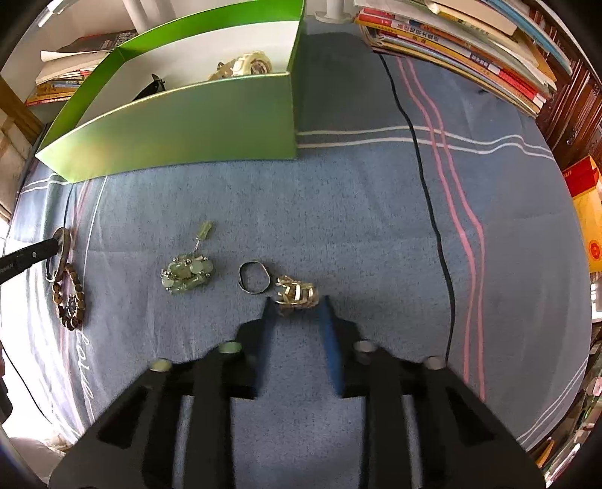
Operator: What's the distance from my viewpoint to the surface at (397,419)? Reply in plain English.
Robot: The picture puts the surface at (397,419) at a depth of 4.3cm.
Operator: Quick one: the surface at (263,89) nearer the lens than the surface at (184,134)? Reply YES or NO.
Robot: YES
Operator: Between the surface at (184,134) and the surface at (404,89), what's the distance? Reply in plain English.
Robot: The distance separating the surface at (184,134) and the surface at (404,89) is roughly 20.4cm.
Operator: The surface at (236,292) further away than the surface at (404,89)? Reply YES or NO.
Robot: NO
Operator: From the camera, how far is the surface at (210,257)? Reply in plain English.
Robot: The estimated depth of the surface at (210,257) from the camera is 14.1cm.
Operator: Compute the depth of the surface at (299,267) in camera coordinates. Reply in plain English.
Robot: The surface at (299,267) sits 13.7cm from the camera.
